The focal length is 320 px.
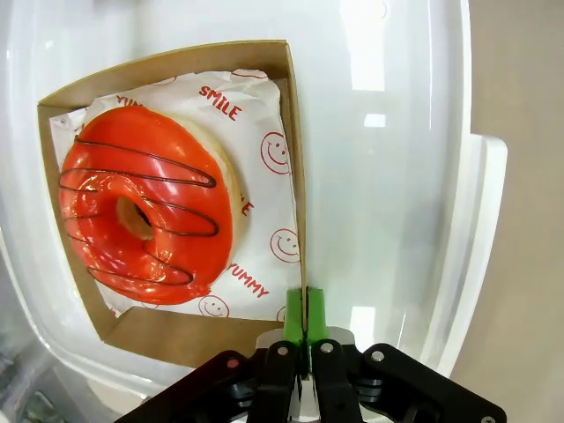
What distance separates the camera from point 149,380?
193 millimetres

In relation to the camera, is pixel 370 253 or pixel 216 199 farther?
pixel 370 253

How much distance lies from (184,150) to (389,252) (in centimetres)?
10.1

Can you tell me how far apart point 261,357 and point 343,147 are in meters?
0.089

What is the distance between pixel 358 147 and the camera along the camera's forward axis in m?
0.131

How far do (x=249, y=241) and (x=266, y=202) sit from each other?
22 mm

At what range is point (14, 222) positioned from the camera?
0.182m

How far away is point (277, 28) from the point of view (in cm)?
12.0

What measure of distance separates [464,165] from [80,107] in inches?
7.15

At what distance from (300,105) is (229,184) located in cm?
4.5

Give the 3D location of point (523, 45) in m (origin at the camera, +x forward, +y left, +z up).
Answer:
(0.101, -0.112, 0.079)

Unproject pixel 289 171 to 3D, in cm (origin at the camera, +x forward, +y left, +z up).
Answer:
(13.2, -0.3, 1.9)

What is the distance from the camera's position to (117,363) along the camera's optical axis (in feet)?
0.662

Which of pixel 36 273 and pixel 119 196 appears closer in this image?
pixel 119 196

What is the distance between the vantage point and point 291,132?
12.8cm

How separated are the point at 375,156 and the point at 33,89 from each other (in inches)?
8.43

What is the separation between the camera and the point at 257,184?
0.136m

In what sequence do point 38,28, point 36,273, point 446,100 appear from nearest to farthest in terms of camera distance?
point 446,100 < point 38,28 < point 36,273

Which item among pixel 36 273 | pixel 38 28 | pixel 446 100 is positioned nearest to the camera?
pixel 446 100

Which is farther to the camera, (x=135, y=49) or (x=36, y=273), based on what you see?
(x=36, y=273)

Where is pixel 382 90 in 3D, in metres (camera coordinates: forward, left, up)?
(0.121, -0.042, 0.052)

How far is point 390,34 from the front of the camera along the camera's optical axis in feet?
0.366

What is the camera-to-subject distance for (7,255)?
18.0cm
